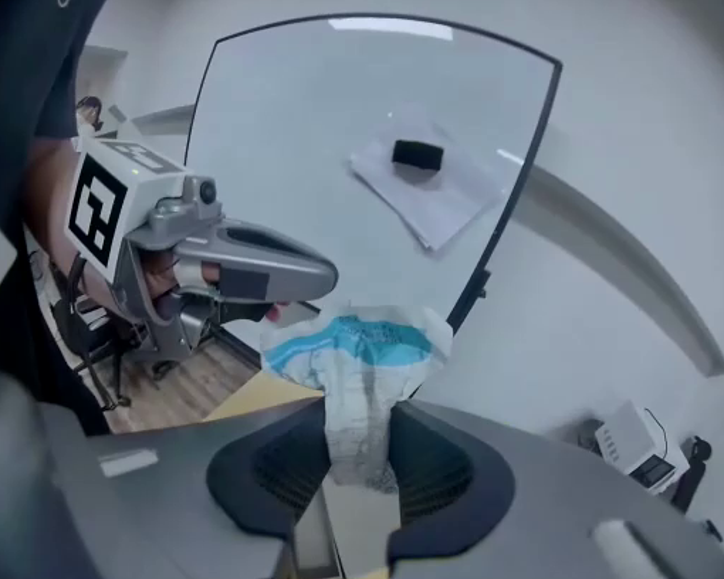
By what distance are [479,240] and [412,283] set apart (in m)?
0.20

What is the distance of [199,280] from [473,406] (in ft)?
4.15

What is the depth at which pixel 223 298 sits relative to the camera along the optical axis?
0.12 m

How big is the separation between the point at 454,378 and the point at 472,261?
0.71 m

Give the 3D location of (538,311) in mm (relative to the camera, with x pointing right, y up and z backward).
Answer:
(741, -85, -742)

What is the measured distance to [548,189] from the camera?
60.6 cm

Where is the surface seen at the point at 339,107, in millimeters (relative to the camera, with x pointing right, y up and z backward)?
(-60, 485, -475)

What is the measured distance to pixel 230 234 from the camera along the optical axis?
0.492 feet

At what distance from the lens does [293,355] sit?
0.349 ft

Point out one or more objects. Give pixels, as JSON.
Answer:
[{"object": "packet", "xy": [361, 352]}]

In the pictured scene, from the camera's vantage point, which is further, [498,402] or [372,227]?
[498,402]

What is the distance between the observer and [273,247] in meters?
0.16

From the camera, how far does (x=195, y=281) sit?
11.5 cm

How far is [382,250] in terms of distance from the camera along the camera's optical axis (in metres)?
0.56

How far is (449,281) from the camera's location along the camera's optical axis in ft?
1.72

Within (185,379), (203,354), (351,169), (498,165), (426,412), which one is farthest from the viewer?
(203,354)

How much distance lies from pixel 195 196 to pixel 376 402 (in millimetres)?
177

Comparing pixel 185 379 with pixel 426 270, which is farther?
pixel 185 379
